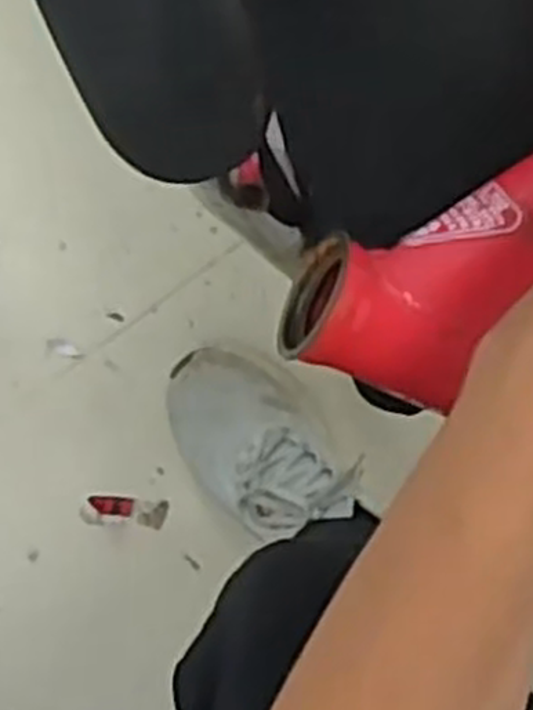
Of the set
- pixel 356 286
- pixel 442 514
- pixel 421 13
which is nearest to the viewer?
pixel 442 514

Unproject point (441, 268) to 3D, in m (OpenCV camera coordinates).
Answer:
(0.060, -0.030, 0.361)

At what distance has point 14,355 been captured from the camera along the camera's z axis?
2.936 feet

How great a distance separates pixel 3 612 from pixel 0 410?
16.9 cm

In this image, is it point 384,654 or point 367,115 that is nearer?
point 384,654

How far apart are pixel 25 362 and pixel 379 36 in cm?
56.0

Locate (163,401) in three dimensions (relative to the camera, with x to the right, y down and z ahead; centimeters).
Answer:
(-8.4, 3.7, 89.4)

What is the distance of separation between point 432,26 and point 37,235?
54.7 centimetres

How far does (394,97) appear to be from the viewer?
16.35 inches

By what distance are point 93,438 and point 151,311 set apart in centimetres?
11.6

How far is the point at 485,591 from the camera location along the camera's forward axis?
0.934 ft

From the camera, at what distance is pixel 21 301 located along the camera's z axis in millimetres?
892

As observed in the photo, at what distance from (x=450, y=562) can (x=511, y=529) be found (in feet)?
0.06

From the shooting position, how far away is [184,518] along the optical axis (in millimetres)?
906

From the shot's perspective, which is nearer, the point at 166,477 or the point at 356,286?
the point at 356,286

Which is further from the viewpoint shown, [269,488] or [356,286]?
[269,488]

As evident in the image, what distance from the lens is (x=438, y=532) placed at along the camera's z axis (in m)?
0.29

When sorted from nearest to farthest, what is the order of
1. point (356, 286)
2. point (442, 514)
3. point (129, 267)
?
point (442, 514) → point (356, 286) → point (129, 267)

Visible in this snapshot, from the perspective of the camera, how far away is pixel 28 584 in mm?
927

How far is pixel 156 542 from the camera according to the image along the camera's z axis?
0.91m

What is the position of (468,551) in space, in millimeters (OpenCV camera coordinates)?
(53, 51, 281)

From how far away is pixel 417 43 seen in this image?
16.07 inches

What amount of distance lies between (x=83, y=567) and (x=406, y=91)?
2.015 ft
